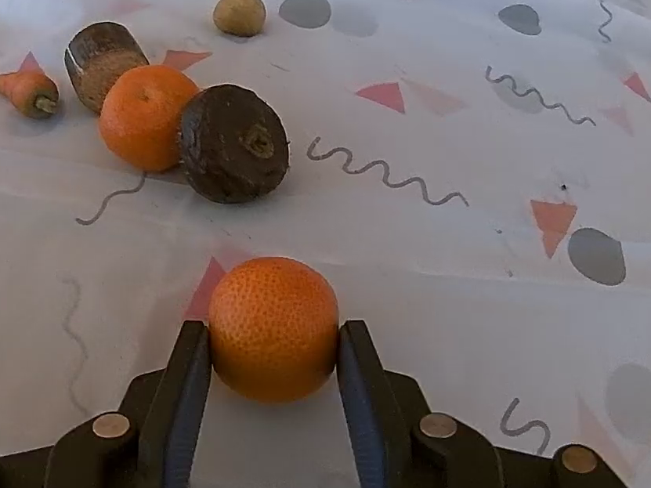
[request] State whether the dark brown round fruit @ column 233, row 141 lies to the right or left of the brown cut cylinder @ column 102, row 52 as seen in the image.
[reply] right
[request] Is the width of the dark brown round fruit @ column 233, row 141 greater than 9 cm? Answer yes or no.
[reply] no
[request] Relative to the carrot @ column 28, row 88, which way is the dark brown round fruit @ column 233, row 141 in the photo: right or left?
[reply] right
[request] Using the dark brown round fruit @ column 233, row 141 as the anchor, which vertical direction in the image is the brown cut cylinder @ column 102, row 52? Answer up or down.
[reply] up
